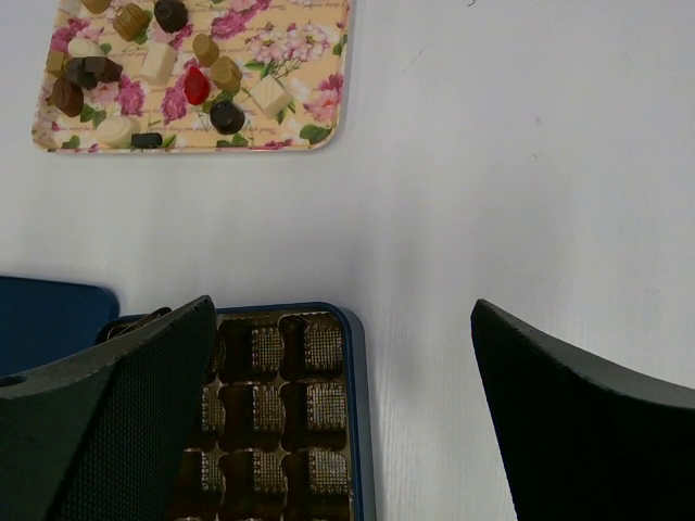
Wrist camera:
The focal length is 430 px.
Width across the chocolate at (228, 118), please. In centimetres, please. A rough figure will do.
3 cm
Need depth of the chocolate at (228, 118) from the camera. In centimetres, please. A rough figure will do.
35 cm
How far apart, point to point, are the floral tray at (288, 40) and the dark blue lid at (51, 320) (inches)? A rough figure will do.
13 in
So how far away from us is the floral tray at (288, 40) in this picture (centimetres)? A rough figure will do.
37 cm
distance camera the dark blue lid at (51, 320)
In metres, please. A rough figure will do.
0.37 m
